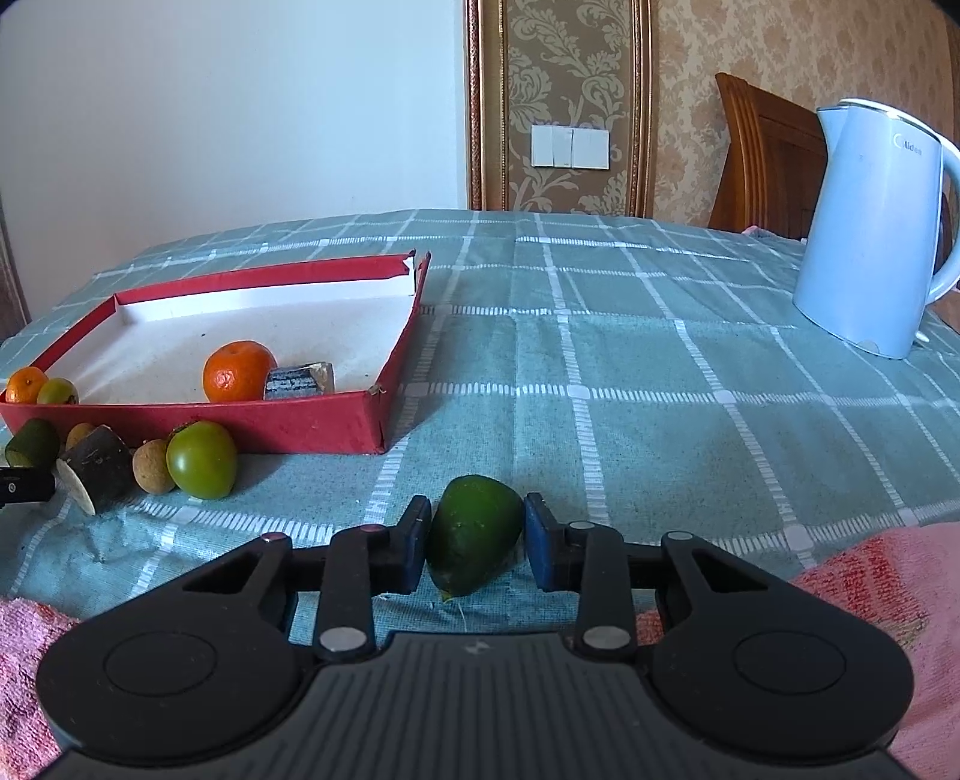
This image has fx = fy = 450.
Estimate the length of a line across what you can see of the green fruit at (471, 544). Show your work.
Real size ~ 3.8 cm
Edge pixels: (458, 597), (490, 477)
Size in the image = sqrt((490 - 458)**2 + (597 - 477)**2) = 124 px
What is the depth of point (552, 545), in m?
0.098
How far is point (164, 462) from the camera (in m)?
0.167
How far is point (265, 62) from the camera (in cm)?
64.1
